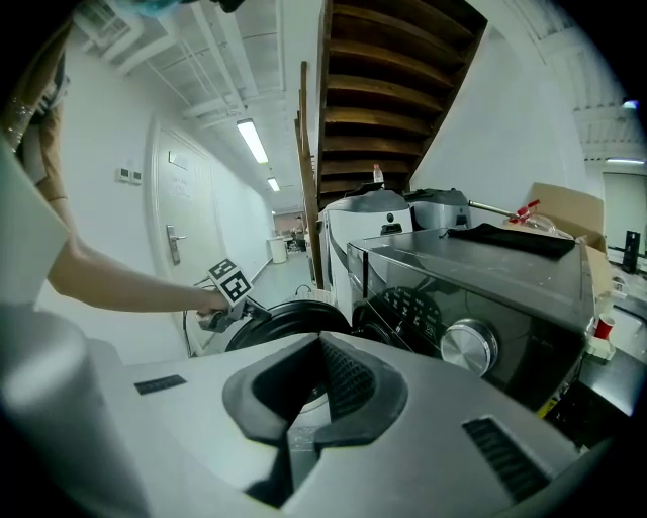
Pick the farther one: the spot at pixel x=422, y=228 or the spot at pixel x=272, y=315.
the spot at pixel x=422, y=228
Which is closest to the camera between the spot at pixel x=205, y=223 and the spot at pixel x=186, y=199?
the spot at pixel x=186, y=199
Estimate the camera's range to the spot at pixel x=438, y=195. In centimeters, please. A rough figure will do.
approx. 97 cm
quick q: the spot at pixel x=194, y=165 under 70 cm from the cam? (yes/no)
no
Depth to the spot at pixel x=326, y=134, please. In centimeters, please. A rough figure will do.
approx. 117 cm
